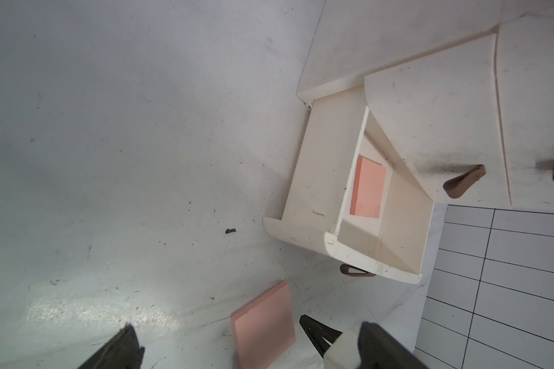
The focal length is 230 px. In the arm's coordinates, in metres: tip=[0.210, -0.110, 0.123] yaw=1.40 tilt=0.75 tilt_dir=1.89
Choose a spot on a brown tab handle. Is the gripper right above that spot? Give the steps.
Brown tab handle: at (456, 185)
Spot straight below the gripper: (156, 257)
Gap right in the image ≈ 0.249 m
Gap up in the image ≈ 0.047 m
Image right, in the arm's axes = (cos(yaw), sin(yaw)) = (cos(1.40), sin(1.40)) = (0.170, 0.985)
Image up, in the arm's axes = (-sin(yaw), cos(yaw)) = (-0.985, 0.170)
Move = gap right · image right + gap up · image up = 0.249 · (0.170, 0.985) + 0.047 · (-0.985, 0.170) = (-0.004, 0.253) m
New position = tip + move = (0.210, -0.110) + (-0.004, 0.253) = (0.206, 0.143) m
Length of the move = √((-0.004)² + 0.253²) = 0.253 m
Lined up (within 0.02 m)? 0.253 ≥ 0.02, so no
